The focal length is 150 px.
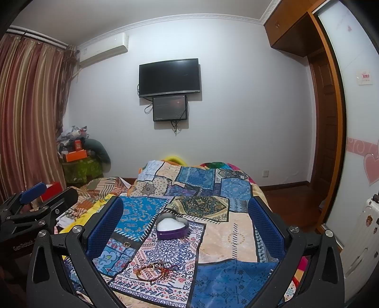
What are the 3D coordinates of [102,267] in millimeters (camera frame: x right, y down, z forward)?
(-202, 269, 238)

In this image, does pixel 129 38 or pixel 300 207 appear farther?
pixel 129 38

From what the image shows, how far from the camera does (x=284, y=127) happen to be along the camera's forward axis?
1561 millimetres

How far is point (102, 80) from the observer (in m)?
1.615

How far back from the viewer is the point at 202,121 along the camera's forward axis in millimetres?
1648

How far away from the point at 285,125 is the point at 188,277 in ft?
6.472

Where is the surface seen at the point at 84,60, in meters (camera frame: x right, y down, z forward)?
(-1.508, -1.446, 1.457)

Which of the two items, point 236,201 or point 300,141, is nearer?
point 236,201

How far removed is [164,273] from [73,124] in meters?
2.422

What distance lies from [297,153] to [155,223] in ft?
6.800

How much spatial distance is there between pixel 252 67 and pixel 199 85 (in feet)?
2.498

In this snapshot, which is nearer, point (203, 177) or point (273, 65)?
point (203, 177)

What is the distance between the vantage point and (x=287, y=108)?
59.00 inches

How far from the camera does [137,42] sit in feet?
4.804

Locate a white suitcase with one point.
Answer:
(362, 236)

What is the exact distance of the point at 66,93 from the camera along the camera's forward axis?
5.117 ft

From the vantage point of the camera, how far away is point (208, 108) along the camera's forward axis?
1.609 metres

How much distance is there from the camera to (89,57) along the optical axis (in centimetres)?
141.8
